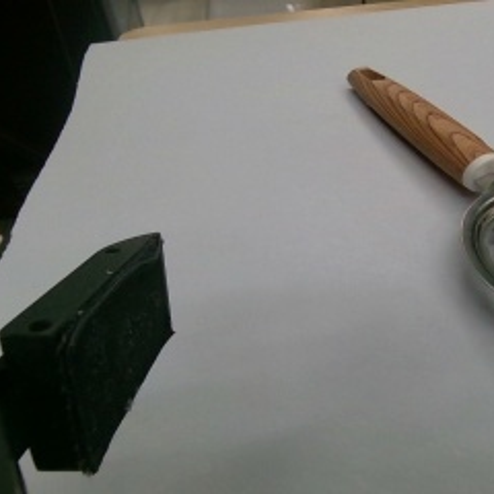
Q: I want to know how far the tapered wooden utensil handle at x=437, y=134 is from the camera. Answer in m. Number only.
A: 0.197
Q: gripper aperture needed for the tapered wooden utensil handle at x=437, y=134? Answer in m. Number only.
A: 0.019
